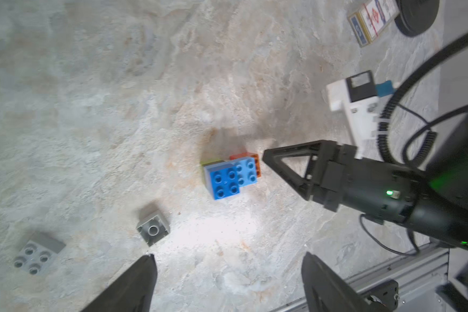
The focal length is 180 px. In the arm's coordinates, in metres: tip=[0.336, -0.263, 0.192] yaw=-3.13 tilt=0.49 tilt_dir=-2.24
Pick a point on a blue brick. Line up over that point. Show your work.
Blue brick: at (223, 183)
Spot straight below the gripper: (191, 185)
Gap right in the image ≈ 0.034 m
Gap up in the image ≈ 0.012 m
Image right, in the arm's axes = (cos(yaw), sin(yaw)) = (cos(-3.13), sin(-3.13)) = (-1.000, -0.012)
Image up, in the arm's axes = (-sin(yaw), cos(yaw)) = (0.012, -1.000)
Move = gap right × image right + gap up × image up = 0.034 × (-1.000, -0.012) + 0.012 × (0.012, -1.000) = (-0.034, -0.012) m
Target = tip + move = (0.336, -0.263) + (-0.034, -0.012) = (0.302, -0.275) m
Length of the move = √((-0.034)² + (-0.012)²) = 0.036 m
Already lined up (within 0.02 m)? 0.036 ≥ 0.02, so no
